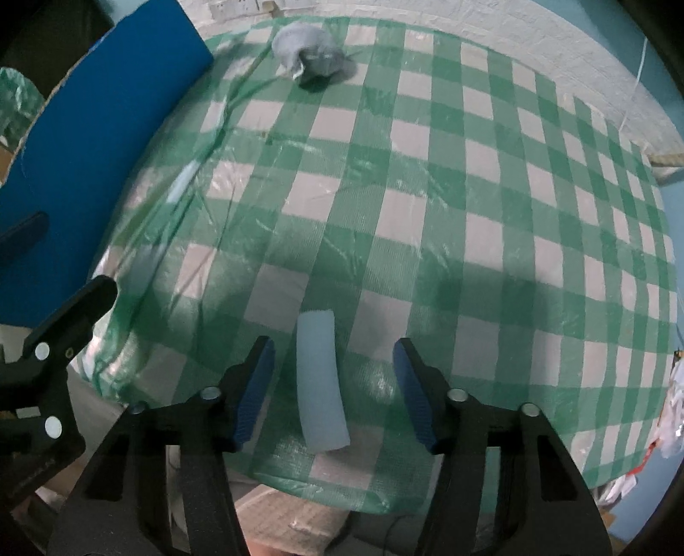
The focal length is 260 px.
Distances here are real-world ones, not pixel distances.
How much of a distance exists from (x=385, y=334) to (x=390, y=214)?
7.2cm

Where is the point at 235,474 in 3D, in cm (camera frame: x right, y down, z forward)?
(-5.1, 10.4, 10.4)

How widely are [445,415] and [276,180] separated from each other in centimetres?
16.0

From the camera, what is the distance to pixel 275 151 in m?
0.169

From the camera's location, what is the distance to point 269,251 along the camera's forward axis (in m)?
0.153

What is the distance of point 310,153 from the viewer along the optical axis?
169 millimetres

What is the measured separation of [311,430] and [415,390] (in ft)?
0.178

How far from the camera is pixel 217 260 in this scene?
0.151 meters

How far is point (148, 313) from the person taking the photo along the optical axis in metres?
0.140

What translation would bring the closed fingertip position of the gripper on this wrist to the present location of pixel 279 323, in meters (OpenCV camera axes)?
(-0.029, -0.011, 0.011)

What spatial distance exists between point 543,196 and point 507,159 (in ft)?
0.138

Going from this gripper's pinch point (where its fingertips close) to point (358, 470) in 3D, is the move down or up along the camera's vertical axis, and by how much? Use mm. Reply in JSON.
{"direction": "down", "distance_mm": 58}

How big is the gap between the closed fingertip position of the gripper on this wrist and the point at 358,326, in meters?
0.019

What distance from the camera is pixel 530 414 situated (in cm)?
5.7

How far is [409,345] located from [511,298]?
8.9cm

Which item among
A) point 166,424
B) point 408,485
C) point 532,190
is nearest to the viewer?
point 166,424

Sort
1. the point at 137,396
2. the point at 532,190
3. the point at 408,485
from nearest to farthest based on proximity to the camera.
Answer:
the point at 408,485 < the point at 137,396 < the point at 532,190

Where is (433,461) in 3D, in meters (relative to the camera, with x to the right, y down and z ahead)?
(0.052, 0.094, 0.103)

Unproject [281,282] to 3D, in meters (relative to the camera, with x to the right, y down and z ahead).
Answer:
(-0.028, 0.003, 0.148)

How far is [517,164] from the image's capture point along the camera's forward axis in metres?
0.160

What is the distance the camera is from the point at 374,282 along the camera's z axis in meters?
0.147

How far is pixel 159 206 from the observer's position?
154 mm

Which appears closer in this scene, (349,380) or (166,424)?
(166,424)

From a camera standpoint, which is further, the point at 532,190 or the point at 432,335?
the point at 532,190

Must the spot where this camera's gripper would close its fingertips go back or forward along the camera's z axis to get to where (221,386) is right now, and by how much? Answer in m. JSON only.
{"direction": "back", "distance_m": 0.051}

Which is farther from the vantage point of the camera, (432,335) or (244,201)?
(244,201)

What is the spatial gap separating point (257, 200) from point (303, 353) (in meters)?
0.100
